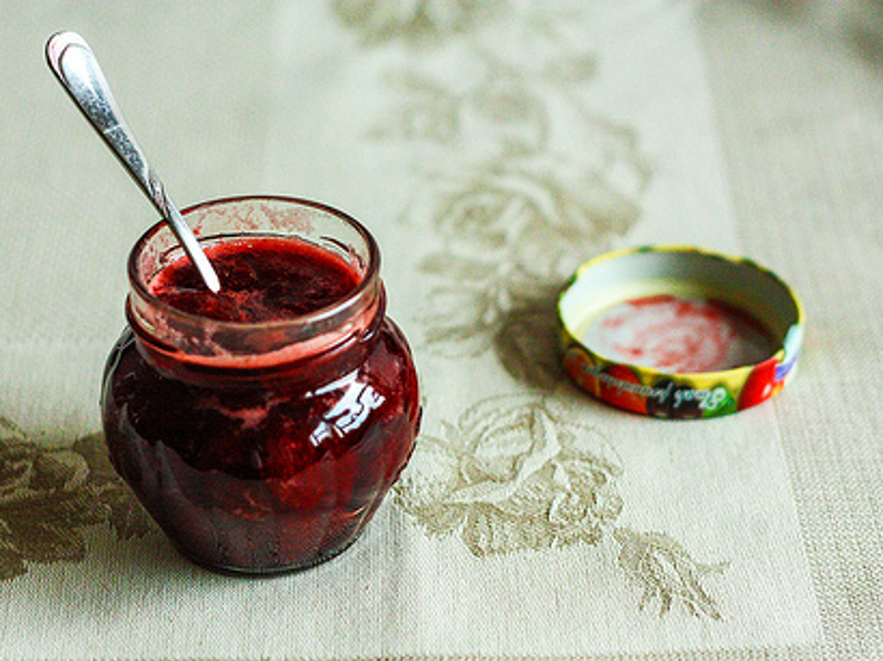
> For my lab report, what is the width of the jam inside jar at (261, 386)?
approx. 7.9 cm
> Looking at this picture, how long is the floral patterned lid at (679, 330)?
approx. 7.7 cm
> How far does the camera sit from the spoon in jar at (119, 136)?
approx. 43.2 cm
